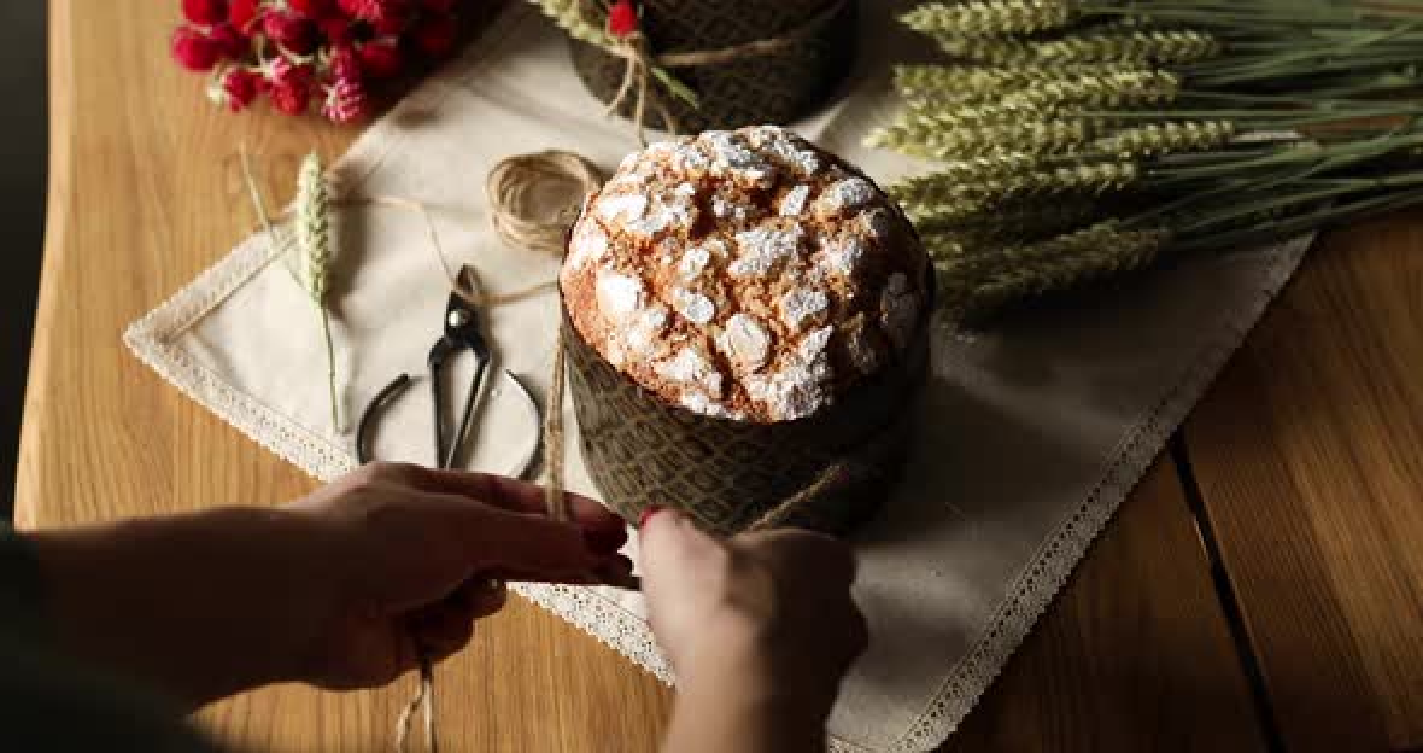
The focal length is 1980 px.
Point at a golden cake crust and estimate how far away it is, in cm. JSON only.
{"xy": [744, 276], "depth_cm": 71.8}
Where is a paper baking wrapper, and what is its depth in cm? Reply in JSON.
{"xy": [746, 452], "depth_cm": 72.7}
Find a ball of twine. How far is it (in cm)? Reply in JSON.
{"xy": [541, 199], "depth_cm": 89.6}
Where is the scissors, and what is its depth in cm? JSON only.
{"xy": [437, 365], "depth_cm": 83.7}
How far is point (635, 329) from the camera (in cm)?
71.7
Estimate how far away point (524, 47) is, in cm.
94.5
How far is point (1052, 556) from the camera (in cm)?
78.8
